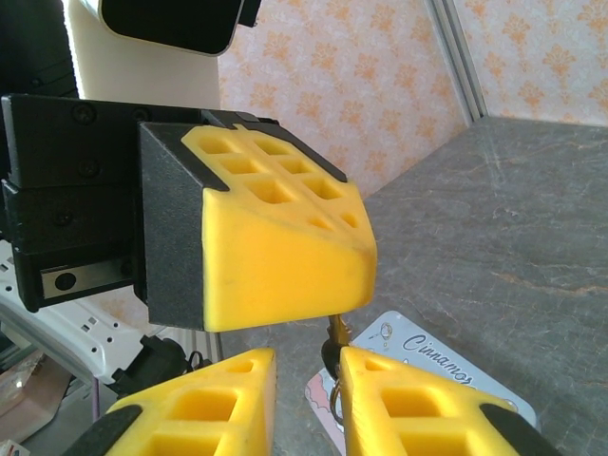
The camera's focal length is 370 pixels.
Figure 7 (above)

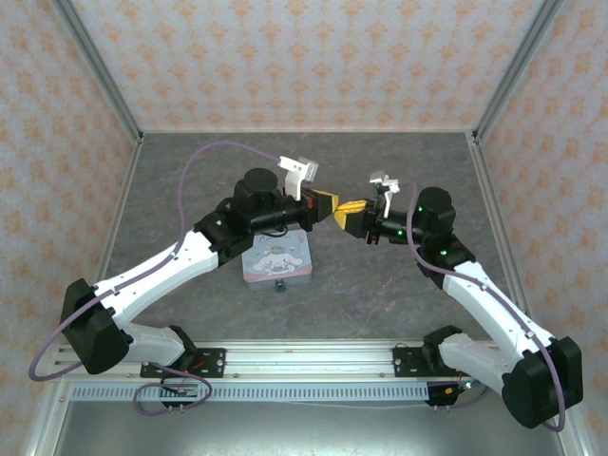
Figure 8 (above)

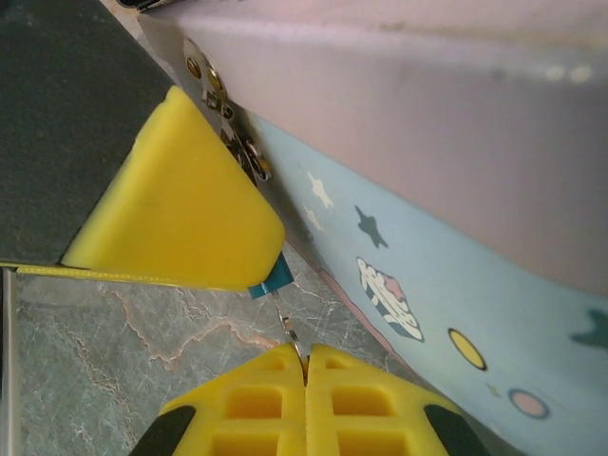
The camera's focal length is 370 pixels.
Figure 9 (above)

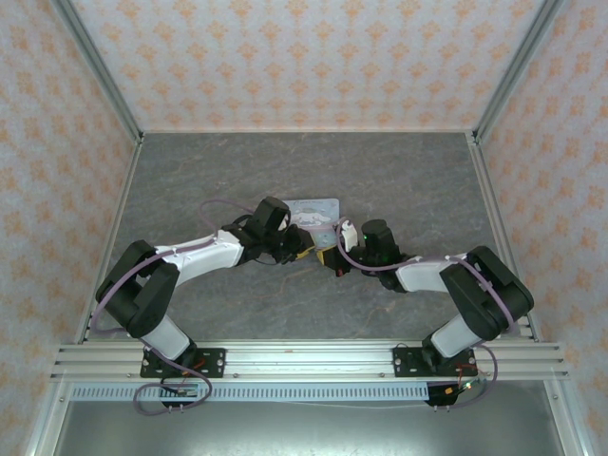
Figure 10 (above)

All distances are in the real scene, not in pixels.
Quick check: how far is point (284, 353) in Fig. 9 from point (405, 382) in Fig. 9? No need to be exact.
1 in
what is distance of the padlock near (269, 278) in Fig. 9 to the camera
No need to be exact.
4 in
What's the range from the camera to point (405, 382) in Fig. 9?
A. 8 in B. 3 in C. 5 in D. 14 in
B.
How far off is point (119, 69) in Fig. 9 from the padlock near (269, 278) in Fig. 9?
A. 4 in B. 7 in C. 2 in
C.
